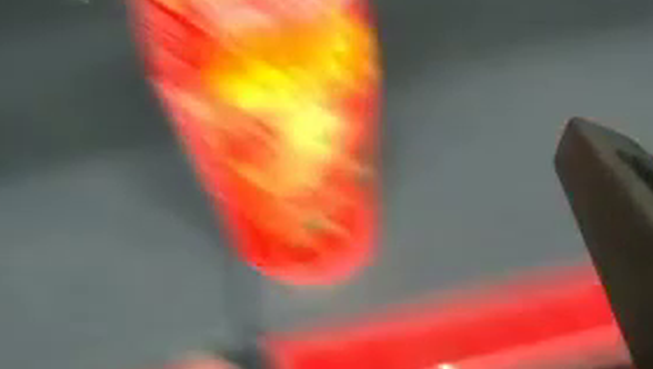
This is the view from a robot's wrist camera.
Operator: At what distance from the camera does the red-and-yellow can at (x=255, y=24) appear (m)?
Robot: Its depth is about 0.263 m.
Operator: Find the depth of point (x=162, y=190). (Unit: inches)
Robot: 16.4 in or so.
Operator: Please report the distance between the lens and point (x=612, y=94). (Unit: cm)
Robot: It's 42.3 cm away.
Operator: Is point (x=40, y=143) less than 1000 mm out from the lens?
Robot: yes
